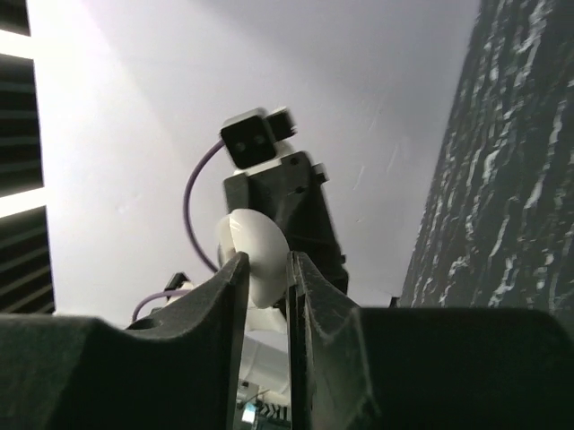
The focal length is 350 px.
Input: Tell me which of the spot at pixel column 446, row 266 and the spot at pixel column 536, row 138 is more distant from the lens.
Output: The spot at pixel column 446, row 266
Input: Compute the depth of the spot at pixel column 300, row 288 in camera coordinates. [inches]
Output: 4.0 inches
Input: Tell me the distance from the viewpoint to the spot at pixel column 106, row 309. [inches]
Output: 39.4 inches
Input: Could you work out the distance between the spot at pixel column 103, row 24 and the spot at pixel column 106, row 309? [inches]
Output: 28.9 inches
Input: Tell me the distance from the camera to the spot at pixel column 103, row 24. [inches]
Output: 29.7 inches
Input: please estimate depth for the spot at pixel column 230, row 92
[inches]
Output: 29.7 inches
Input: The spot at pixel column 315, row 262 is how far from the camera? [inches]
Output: 9.3 inches
